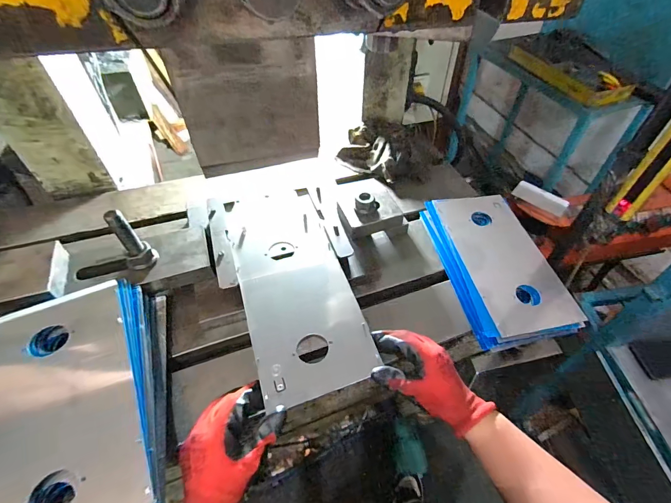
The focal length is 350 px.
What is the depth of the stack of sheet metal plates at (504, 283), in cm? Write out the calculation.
Opposite edges: (465, 197), (531, 342)
Actual span ≈ 27.8 cm
Span in the image = sqrt((531 - 465)^2 + (342 - 197)^2) = 159 px
Depth = focal length * actual span / span in the image = 350 * 27.8 / 159 = 61.2 cm
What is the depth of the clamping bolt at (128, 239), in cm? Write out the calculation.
Opposite edges: (104, 215), (152, 268)
Actual span ≈ 9.7 cm
Span in the image = sqrt((152 - 104)^2 + (268 - 215)^2) = 72 px
Depth = focal length * actual span / span in the image = 350 * 9.7 / 72 = 47.2 cm
